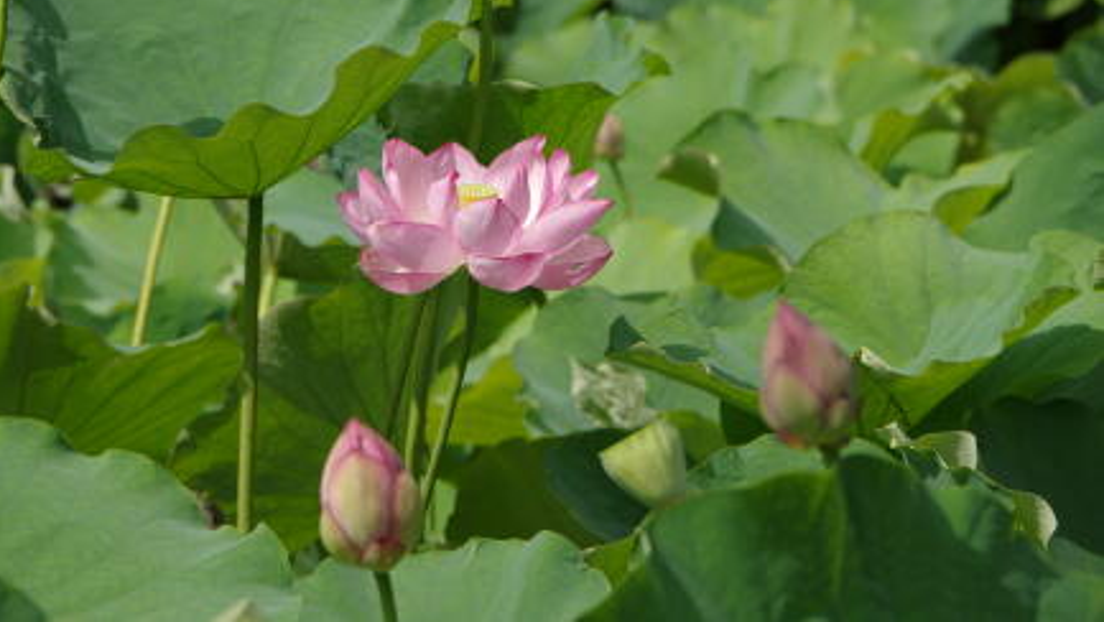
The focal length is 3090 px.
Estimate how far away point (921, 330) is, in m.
2.74
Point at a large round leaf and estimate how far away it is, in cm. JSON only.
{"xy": [212, 54], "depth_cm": 272.5}
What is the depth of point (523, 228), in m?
2.38
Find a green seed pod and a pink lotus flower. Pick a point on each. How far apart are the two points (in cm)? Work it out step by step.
Green seed pod: pixel (648, 465), depth ≈ 212.4 cm
Pink lotus flower: pixel (478, 220), depth ≈ 232.0 cm
Offset in the image plane ≈ 20.3 cm
Depth offset = 232.0 - 212.4 = 19.6 cm
Distance = √(offset in the image plane² + depth offset²) = √(20.3² + 19.6²) = 28.2 cm
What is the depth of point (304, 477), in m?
2.84
